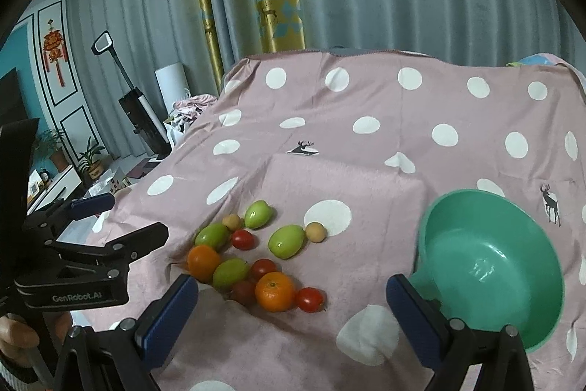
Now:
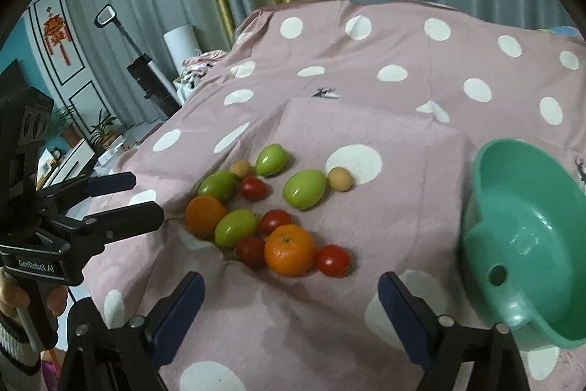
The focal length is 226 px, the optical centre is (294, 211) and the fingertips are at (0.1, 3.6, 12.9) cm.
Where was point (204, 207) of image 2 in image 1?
[202, 255]
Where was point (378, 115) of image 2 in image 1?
[350, 171]
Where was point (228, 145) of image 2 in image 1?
[219, 199]
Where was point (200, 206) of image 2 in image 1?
[199, 254]
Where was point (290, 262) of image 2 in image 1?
[275, 301]
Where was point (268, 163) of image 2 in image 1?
[255, 218]
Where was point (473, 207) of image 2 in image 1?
[420, 255]
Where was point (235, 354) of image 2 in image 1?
[234, 373]
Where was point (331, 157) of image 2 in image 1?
[308, 211]
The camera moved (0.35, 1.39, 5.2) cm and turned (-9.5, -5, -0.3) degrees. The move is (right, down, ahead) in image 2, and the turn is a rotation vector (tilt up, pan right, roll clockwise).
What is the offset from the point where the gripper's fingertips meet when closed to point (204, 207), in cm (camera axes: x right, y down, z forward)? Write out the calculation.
Match in image 1: (202, 255)
Lens distortion: too large to triangulate
Estimated depth ≈ 21.5 cm
Right of the camera ≈ -9.1 cm
Down from the camera ≈ -0.4 cm
From the fingertips = (right, down, depth) − fingertips = (-9.1, -0.4, 21.5) − (0.1, 3.6, 12.9) = (-9.2, -4.0, 8.6) cm
Between the fingers? no
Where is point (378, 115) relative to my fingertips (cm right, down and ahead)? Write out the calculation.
Match in image 1: (350, 171)
Lens distortion: too large to triangulate
Estimated depth ≈ 28.0 cm
Right of the camera ≈ 11.8 cm
Down from the camera ≈ -13.5 cm
From the fingertips = (right, down, depth) − fingertips = (11.8, -13.5, 28.0) − (0.1, 3.6, 12.9) = (11.7, -17.1, 15.1) cm
Between the fingers? no
